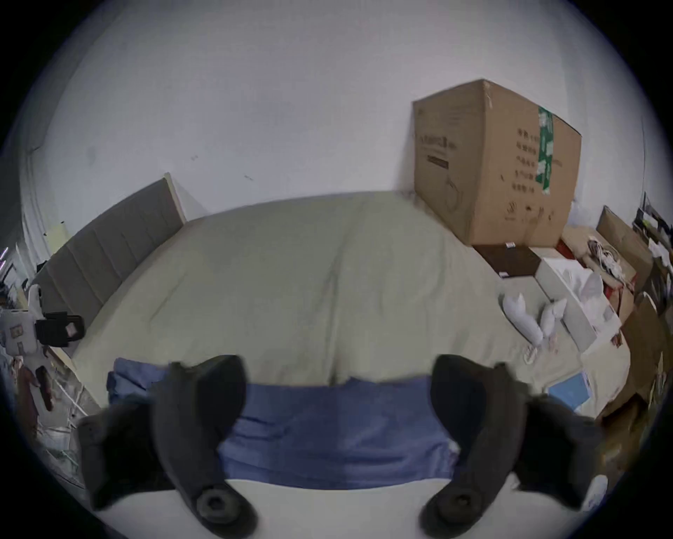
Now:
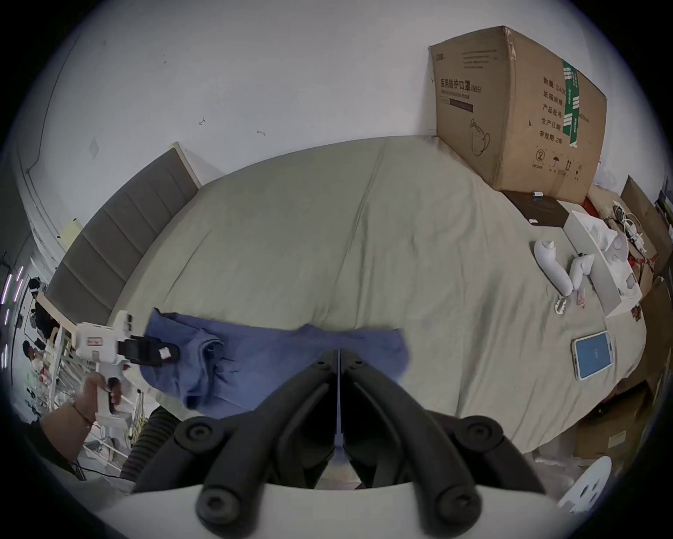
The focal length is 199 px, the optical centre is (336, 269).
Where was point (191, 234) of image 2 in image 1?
[169, 271]
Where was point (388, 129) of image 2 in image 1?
[368, 184]
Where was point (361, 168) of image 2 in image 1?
[338, 225]
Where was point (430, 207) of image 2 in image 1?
[400, 267]
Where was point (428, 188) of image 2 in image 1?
[400, 248]
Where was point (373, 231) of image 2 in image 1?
[343, 291]
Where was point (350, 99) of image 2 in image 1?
[334, 153]
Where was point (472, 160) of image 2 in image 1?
[445, 216]
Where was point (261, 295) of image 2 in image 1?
[231, 347]
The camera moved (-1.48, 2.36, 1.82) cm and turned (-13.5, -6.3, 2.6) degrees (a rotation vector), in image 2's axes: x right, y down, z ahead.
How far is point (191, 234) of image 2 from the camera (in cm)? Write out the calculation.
Same point in image 1: (169, 271)
Lens distortion: too large to triangulate
Estimated depth ≈ 61.0 cm
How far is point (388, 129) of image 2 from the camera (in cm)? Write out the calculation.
Same point in image 1: (368, 184)
Lens distortion: too large to triangulate
Estimated depth ≈ 82.6 cm
